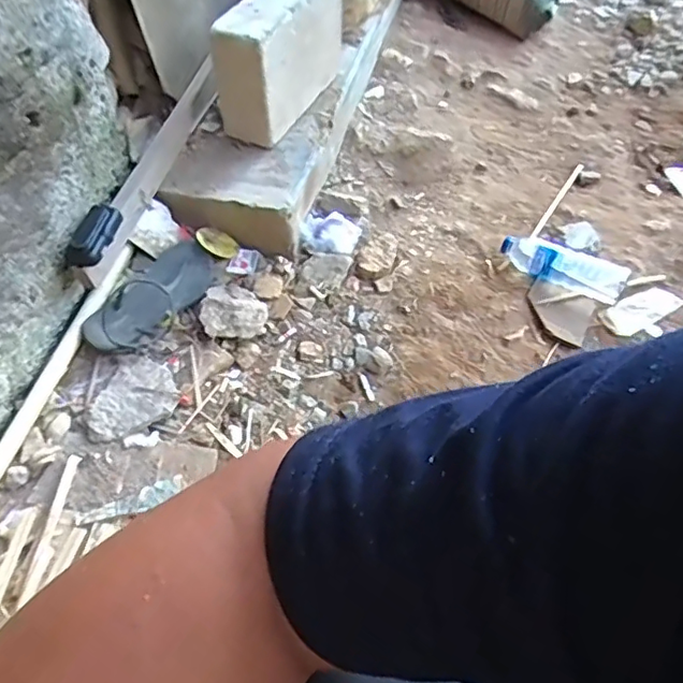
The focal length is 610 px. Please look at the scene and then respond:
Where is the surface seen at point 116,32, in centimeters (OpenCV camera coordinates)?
(-34.5, -47.3, 93.1)

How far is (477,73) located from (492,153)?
282 millimetres

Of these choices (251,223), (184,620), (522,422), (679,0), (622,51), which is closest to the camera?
(522,422)

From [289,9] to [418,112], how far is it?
1.406 ft

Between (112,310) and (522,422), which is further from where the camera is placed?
(112,310)

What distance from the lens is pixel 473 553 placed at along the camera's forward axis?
0.187m

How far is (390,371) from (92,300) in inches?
18.45

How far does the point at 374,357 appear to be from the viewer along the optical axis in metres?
0.946

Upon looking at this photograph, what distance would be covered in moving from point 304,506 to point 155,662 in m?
0.074

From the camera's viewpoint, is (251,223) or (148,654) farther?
(251,223)

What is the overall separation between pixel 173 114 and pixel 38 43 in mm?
315

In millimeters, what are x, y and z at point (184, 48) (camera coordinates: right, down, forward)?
(-272, -507, 1051)

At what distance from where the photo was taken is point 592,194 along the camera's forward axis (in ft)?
3.978

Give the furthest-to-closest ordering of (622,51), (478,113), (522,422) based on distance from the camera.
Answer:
(622,51), (478,113), (522,422)

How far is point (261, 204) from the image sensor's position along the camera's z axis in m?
0.966

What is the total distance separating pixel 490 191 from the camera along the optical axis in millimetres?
1175

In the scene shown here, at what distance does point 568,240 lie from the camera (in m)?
1.058

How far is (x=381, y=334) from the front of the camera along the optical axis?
38.33 inches

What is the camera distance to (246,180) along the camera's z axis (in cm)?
100.1

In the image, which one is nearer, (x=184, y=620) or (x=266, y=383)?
(x=184, y=620)

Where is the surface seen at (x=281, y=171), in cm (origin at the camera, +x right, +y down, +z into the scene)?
(-9.9, -28.4, 101.2)

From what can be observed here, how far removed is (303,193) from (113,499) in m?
0.554

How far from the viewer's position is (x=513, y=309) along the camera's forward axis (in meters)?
1.010
